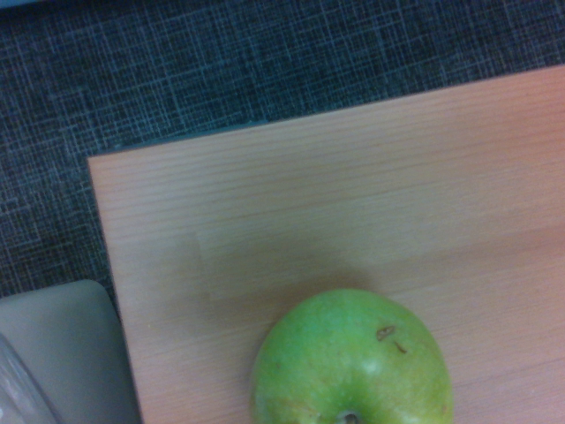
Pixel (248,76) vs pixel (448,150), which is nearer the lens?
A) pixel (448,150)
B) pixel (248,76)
A

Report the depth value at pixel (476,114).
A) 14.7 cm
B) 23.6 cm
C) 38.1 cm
B

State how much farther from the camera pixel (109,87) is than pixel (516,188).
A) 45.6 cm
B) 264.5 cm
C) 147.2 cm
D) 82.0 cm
A

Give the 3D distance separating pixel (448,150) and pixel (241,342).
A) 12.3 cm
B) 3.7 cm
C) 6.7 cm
A

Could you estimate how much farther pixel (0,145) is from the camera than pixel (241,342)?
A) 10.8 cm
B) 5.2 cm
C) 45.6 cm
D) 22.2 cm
C

